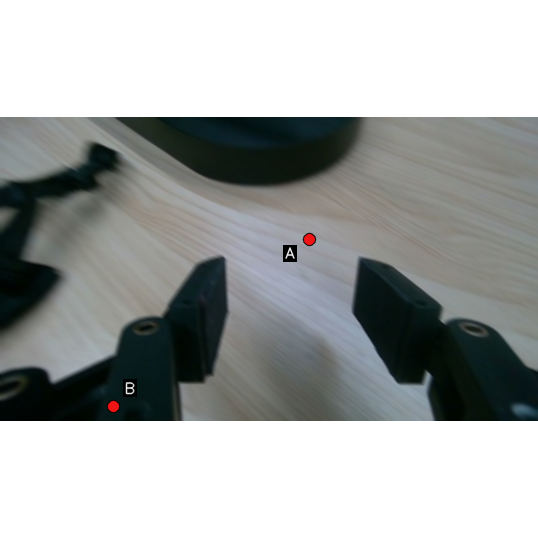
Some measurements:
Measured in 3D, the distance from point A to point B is 12.8 centimetres.
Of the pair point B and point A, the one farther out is point A.
